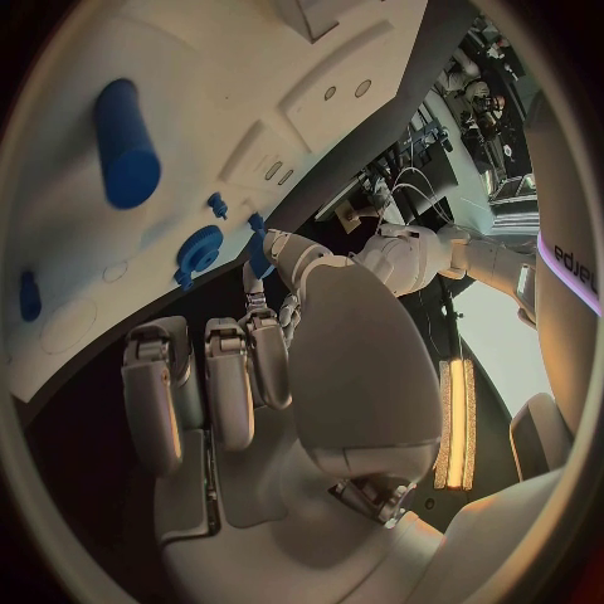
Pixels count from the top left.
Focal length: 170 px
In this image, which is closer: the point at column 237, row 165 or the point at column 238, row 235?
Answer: the point at column 237, row 165
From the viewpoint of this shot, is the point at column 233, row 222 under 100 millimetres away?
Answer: no
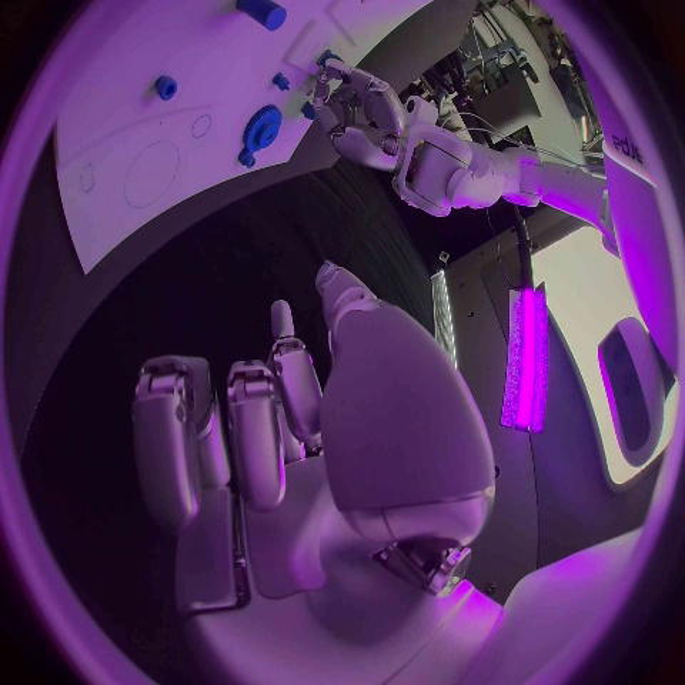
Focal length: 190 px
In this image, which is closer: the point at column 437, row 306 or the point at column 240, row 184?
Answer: the point at column 240, row 184
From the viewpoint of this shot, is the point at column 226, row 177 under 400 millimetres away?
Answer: yes
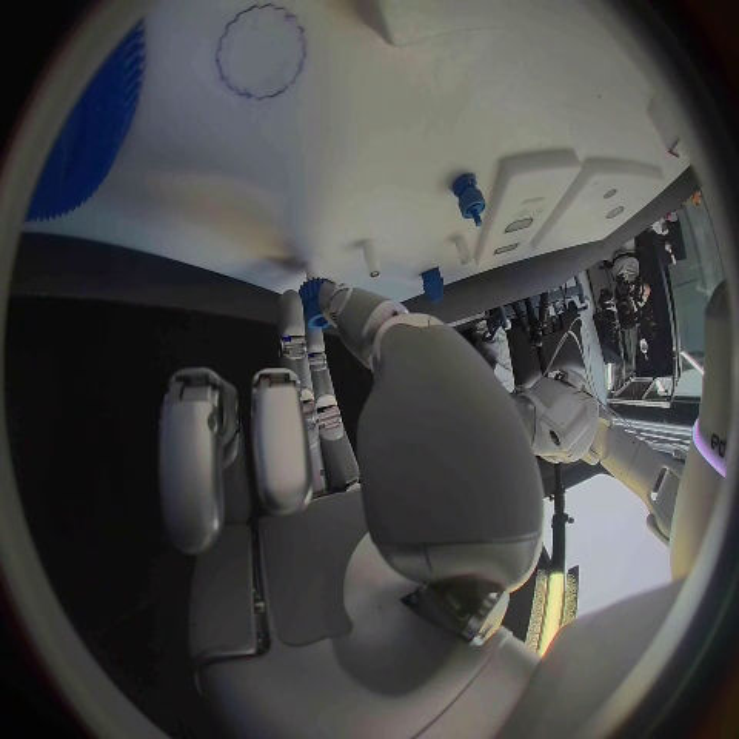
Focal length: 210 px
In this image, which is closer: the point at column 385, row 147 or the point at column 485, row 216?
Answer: the point at column 385, row 147
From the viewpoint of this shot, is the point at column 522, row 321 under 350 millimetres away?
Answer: no
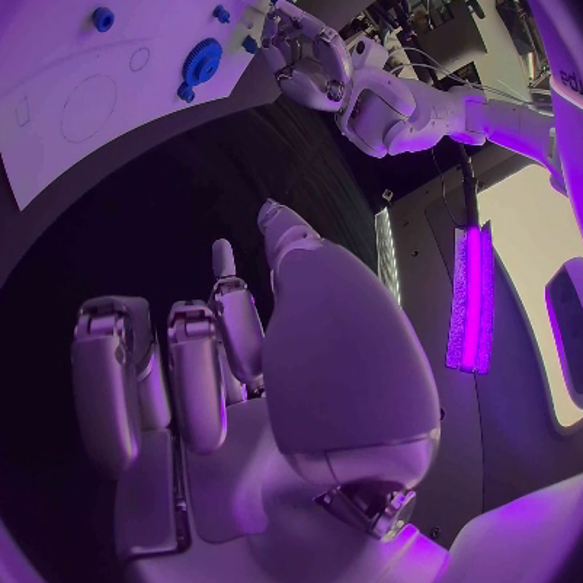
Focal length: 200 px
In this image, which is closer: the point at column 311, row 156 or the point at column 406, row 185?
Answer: the point at column 311, row 156
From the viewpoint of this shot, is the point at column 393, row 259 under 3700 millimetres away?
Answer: yes
